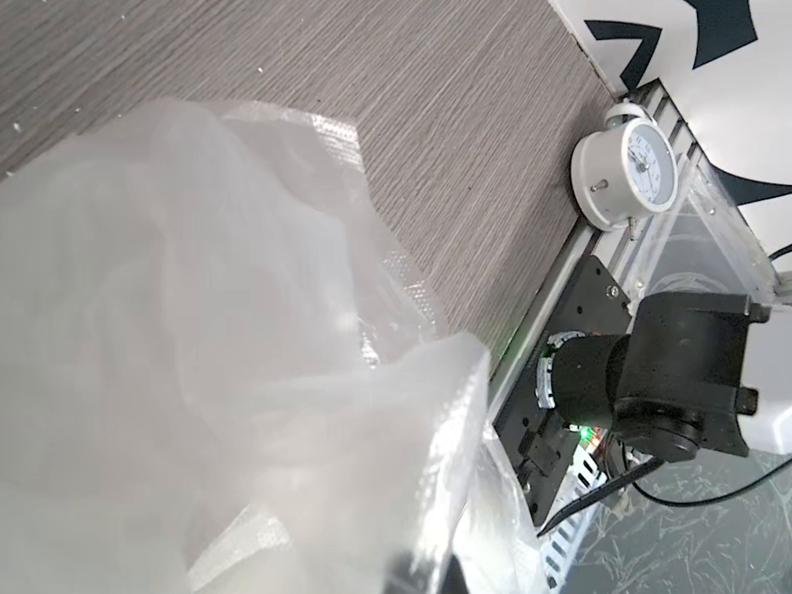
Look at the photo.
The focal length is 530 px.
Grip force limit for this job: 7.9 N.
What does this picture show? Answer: A crumpled, see-through plastic bag lies over a grey-brown wood-grain surface, with a small white clock and black robotic equipment to the right.
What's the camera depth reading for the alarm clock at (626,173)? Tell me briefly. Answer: The camera is separated from the alarm clock at (626,173) by 16.2 inches.
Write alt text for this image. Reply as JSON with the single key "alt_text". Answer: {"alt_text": "A translucent plastic bag on a wood-grain surface, with a white clock and a black robot part nearby"}
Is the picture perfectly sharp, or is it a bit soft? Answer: A bit soft
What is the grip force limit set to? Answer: 7.9 N
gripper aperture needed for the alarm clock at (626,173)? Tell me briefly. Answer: The real width of the alarm clock at (626,173) is roughly 3.6 inches.
